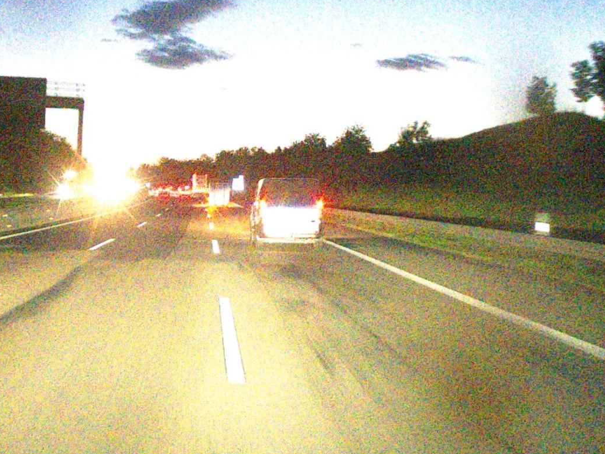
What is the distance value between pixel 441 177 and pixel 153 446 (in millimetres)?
51415

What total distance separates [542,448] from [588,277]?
45.1 feet

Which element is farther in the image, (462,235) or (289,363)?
(462,235)

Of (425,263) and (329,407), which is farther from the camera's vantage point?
(425,263)

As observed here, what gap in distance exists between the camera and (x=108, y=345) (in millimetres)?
9570

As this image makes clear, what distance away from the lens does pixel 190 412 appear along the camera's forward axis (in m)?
6.85

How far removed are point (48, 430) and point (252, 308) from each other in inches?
276

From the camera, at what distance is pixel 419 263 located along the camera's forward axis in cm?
2232

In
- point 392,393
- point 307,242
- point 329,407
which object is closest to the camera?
point 329,407

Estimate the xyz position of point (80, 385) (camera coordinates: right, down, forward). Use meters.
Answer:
(-1.81, 1.23, 7.65)

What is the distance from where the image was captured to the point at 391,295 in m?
15.1

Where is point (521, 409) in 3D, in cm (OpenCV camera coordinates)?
(161, 128, 718)

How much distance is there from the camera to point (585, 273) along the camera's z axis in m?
19.6

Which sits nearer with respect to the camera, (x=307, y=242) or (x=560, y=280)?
(x=560, y=280)

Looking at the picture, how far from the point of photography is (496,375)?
8.50 meters

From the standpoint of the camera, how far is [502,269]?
830 inches

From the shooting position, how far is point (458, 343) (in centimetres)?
1033

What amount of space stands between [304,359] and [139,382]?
1.87 metres

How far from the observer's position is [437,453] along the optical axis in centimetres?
592

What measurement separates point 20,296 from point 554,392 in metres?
8.69

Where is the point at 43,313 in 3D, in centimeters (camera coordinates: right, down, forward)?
(-333, 106, 1200)

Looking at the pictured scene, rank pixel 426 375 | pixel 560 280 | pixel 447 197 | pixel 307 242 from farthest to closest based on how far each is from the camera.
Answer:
pixel 447 197 > pixel 307 242 > pixel 560 280 > pixel 426 375

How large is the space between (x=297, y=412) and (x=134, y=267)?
43.2 feet
